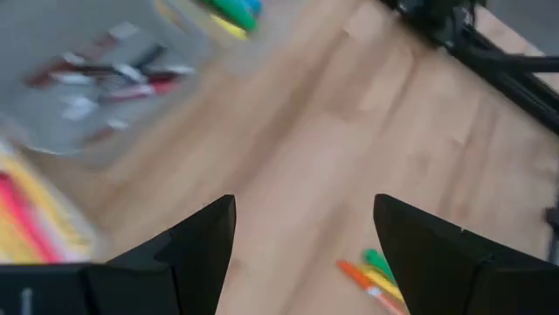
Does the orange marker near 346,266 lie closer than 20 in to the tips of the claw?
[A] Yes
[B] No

[A] Yes

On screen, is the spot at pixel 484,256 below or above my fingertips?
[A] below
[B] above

[A] below

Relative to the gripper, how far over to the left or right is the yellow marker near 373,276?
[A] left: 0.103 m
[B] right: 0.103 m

[B] right: 0.103 m

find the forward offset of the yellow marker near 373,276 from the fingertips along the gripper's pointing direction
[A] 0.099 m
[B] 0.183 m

[B] 0.183 m

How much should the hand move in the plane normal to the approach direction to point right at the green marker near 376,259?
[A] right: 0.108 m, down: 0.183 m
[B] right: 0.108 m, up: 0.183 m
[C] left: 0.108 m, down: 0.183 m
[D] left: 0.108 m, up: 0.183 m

[A] right: 0.108 m, down: 0.183 m

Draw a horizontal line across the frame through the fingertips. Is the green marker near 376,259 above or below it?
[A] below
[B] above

[A] below

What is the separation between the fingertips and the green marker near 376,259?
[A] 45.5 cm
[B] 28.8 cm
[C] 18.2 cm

[B] 28.8 cm

